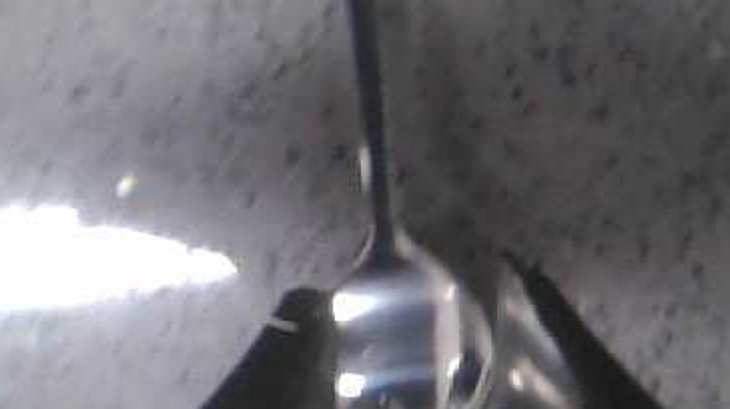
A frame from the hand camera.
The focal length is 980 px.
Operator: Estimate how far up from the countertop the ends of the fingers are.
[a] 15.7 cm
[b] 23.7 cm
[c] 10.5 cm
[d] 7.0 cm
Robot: [d]
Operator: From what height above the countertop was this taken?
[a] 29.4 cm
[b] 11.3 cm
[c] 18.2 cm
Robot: [c]
